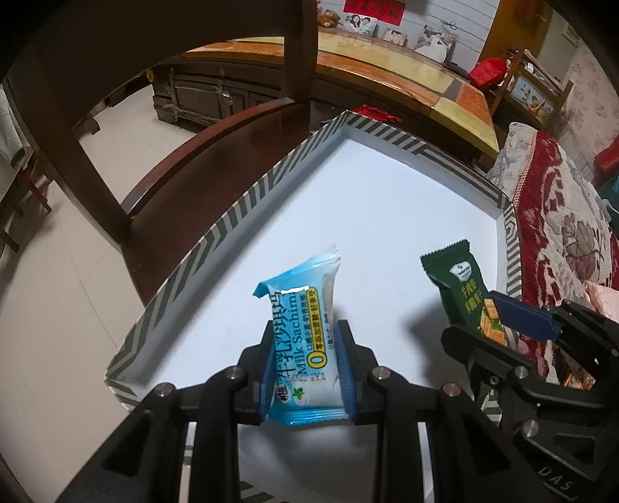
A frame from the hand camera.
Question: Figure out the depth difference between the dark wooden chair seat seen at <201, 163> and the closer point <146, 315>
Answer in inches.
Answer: 4.5

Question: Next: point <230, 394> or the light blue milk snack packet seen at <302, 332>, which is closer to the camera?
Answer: point <230, 394>

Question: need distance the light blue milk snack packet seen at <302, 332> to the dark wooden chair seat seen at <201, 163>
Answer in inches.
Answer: 8.7

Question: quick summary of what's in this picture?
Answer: A black gripper is over a white tray with a striped rim, with snack packets in view and a wooden chair and other furniture around it.

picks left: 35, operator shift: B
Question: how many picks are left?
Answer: There are 35 picks left.

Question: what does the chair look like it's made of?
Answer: Dark wood

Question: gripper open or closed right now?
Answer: The gripper is open, with its fingers apart.

